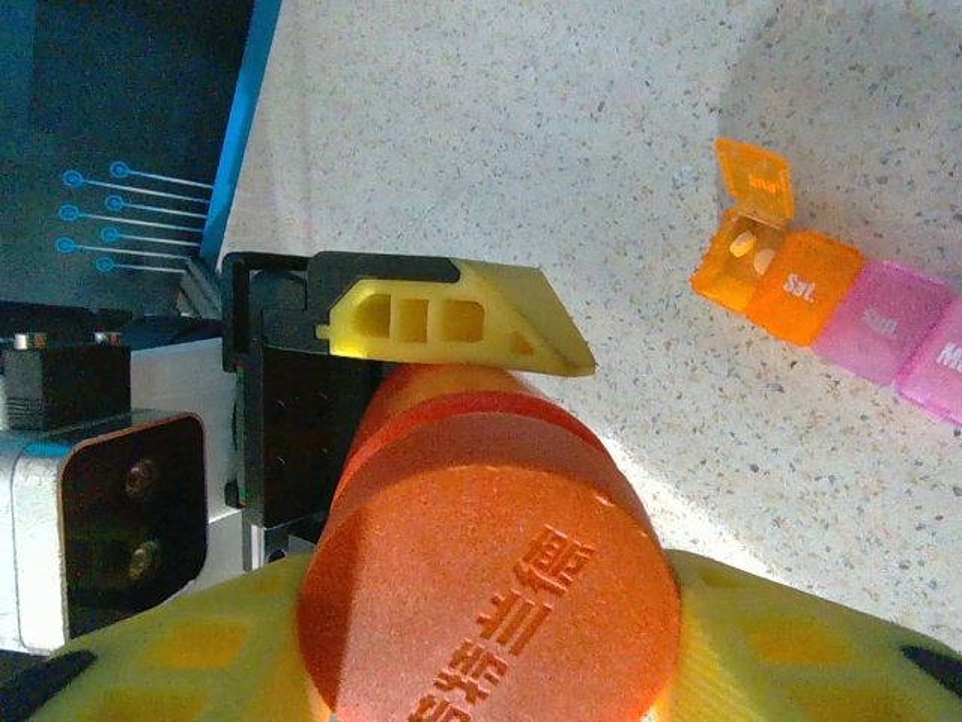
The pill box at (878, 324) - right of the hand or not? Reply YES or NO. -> YES.
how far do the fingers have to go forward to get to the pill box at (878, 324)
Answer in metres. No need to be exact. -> 0.12m.
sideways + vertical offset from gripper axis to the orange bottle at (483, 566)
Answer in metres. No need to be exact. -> Left: 0.00m; up: 0.02m.
